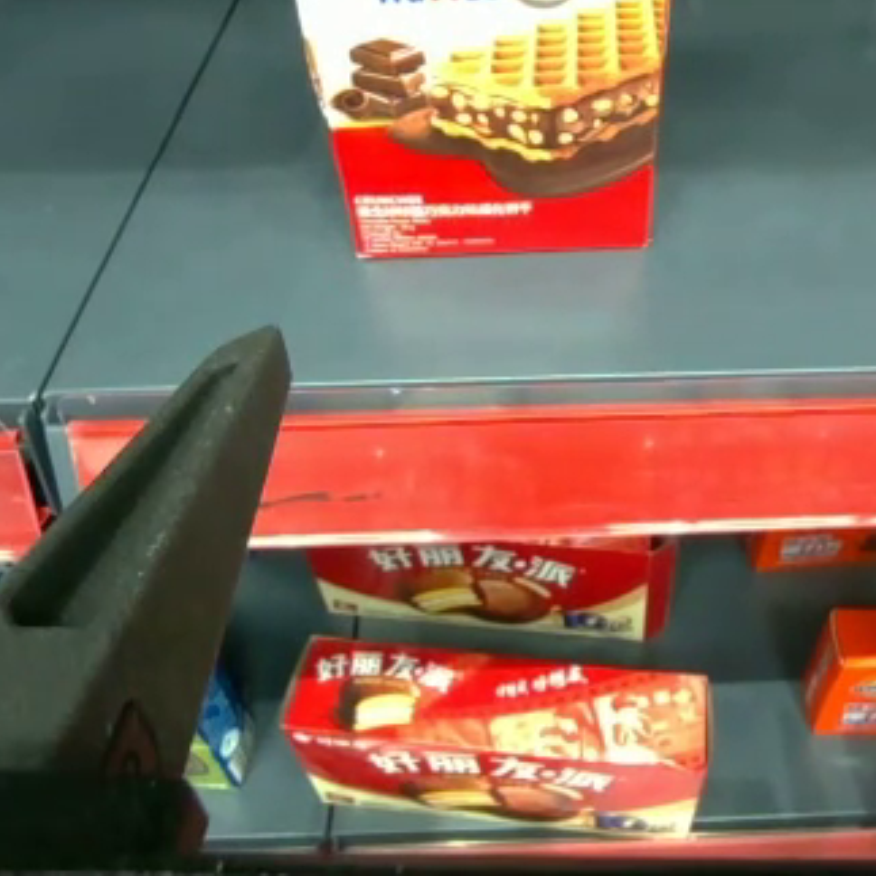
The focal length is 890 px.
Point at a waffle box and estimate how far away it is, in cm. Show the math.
Location: (508, 739)
Opposite edges: (284, 716), (705, 759)
Apparent size = √((705 − 284)² + (759 − 716)²) = 423 px
True size ≈ 22.6 cm
Distance = focal length × true size / apparent size = 890 × 22.6 / 423 = 47.6 cm
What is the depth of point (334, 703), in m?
0.477
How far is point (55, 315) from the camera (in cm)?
25.4
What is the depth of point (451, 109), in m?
0.237
